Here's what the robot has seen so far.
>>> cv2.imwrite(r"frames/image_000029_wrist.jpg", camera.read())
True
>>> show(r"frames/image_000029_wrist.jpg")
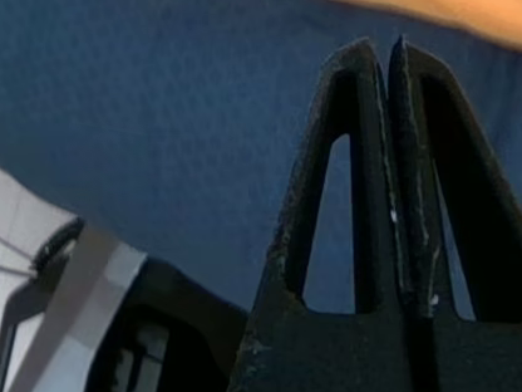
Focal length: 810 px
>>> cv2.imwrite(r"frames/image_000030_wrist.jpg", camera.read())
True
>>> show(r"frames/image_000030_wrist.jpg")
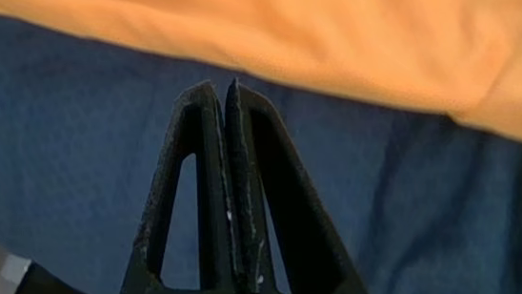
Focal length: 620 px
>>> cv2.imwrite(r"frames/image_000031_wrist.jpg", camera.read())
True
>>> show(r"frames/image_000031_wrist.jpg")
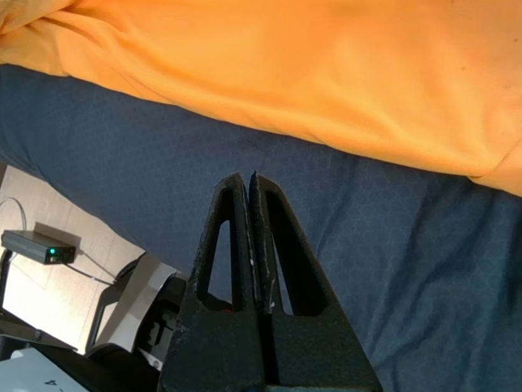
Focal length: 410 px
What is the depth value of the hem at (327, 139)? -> The camera is 24.6 cm from the hem at (327, 139).
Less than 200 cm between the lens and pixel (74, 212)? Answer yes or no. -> yes
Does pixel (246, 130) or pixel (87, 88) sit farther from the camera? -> Pixel (87, 88) is farther.
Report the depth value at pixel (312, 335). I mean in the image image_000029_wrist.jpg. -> 8.5 cm, roughly.
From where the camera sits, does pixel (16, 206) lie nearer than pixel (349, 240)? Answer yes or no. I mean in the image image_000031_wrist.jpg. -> no
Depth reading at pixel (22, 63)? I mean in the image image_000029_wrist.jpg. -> Somewhere near 35.3 cm.
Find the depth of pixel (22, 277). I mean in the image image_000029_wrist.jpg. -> Pixel (22, 277) sits about 112.2 cm away.
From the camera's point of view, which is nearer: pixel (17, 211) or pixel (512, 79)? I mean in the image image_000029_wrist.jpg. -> Going with pixel (512, 79).
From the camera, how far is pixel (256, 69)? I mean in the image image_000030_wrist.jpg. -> It's about 23.5 cm away.
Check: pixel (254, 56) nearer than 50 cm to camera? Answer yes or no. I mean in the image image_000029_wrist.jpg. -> yes
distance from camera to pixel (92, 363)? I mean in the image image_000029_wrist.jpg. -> That's 75.2 cm.
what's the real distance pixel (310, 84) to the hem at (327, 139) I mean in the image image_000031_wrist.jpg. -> Looks like 4.0 cm.
